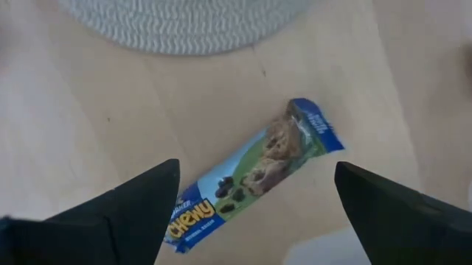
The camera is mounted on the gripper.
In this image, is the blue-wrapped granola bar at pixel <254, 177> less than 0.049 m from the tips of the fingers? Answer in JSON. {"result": true}
